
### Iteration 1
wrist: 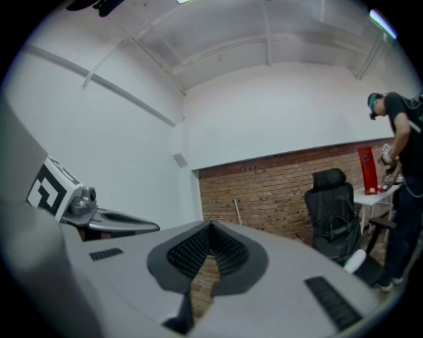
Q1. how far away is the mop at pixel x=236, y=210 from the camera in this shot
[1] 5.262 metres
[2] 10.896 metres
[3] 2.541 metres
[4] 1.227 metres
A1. 4

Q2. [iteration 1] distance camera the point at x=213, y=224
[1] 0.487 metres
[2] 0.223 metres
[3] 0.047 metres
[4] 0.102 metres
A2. 4

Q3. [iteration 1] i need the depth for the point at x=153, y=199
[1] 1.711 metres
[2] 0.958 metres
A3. 2


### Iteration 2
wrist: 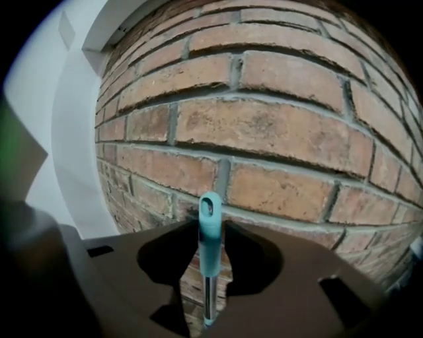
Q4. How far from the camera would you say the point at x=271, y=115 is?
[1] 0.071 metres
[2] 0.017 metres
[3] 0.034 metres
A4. 1

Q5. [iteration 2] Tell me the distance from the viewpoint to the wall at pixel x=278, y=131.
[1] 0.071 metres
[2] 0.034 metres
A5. 1

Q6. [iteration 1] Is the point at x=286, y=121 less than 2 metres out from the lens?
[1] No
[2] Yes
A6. 2

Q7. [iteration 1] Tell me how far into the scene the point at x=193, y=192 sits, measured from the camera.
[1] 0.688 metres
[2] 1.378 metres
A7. 2

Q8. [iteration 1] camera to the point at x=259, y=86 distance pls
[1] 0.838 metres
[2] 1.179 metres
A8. 2

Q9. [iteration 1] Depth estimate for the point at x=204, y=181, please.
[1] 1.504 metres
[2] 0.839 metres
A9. 1

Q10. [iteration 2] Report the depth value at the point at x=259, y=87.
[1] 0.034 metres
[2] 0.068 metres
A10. 2

